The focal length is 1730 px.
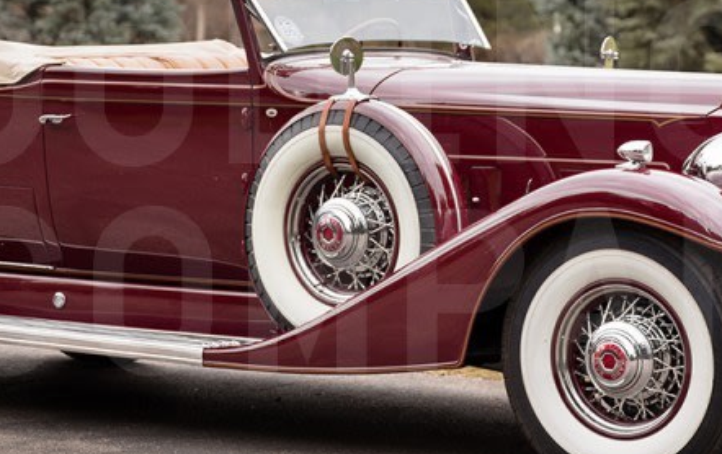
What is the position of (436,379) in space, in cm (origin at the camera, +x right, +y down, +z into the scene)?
(37, 75, 847)

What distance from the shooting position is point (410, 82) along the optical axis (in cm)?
651

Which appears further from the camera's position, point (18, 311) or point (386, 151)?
point (18, 311)

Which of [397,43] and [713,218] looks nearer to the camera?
[713,218]

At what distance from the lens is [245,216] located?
649 cm

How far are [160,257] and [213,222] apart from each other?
1.01 ft

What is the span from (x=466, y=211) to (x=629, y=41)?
29.3 m

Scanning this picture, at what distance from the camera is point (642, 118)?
6.03 m

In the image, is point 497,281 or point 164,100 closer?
point 497,281

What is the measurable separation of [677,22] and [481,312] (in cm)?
3010

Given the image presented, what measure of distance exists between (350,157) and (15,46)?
2.04m

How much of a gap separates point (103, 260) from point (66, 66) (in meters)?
0.82

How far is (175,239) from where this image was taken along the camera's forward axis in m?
6.90

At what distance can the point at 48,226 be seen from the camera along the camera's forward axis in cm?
725

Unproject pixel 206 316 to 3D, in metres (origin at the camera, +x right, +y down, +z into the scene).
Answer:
(-0.60, 0.35, 6.76)

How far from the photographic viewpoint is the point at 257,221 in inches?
250

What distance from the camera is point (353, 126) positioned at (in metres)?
6.14

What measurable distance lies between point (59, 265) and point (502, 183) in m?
2.07

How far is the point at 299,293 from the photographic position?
20.7 ft

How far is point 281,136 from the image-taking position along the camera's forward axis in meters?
6.31

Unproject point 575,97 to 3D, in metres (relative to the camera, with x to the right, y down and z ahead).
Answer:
(0.77, -0.46, 6.17)
